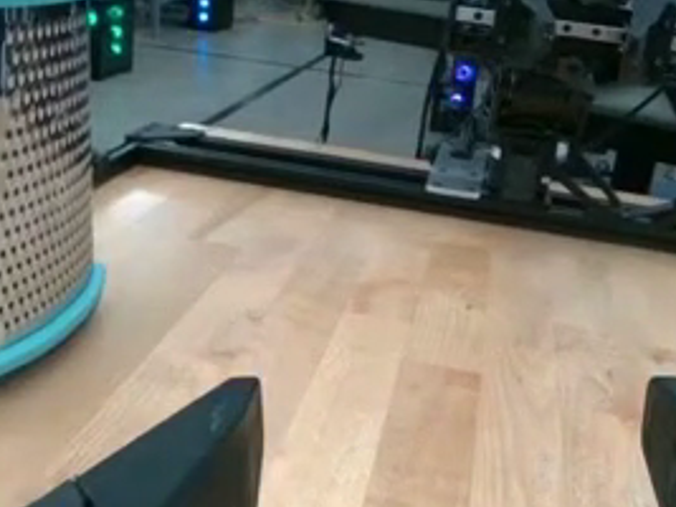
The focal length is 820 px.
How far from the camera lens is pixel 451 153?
2.821 feet

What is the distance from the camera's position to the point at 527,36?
21.62 inches

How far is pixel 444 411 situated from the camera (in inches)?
17.61

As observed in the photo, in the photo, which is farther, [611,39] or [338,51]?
[338,51]

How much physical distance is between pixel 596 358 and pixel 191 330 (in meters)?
0.257

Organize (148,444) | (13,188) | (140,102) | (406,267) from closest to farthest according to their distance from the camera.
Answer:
1. (148,444)
2. (13,188)
3. (406,267)
4. (140,102)

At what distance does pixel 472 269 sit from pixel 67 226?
31.4cm

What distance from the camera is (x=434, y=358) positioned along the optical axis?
501mm

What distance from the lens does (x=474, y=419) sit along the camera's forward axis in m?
0.442

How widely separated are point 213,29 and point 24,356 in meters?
5.628

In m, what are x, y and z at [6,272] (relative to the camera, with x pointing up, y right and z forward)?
(-0.009, -0.161, 0.406)

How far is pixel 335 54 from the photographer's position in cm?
132.4

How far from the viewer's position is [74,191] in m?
0.456

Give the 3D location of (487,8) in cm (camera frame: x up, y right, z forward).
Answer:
(16.9, 10.4, 56.5)

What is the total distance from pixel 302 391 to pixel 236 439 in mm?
368

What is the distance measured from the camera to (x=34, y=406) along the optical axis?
1.362ft

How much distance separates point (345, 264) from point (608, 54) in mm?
241

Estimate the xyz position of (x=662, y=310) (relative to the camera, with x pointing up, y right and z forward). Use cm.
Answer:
(-4.3, 24.2, 60.1)

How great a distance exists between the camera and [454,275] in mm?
624

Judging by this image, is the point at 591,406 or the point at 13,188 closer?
the point at 13,188

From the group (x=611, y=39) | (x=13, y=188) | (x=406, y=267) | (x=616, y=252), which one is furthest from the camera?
(x=616, y=252)

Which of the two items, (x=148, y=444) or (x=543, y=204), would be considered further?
(x=543, y=204)

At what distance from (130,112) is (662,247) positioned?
3.627 metres
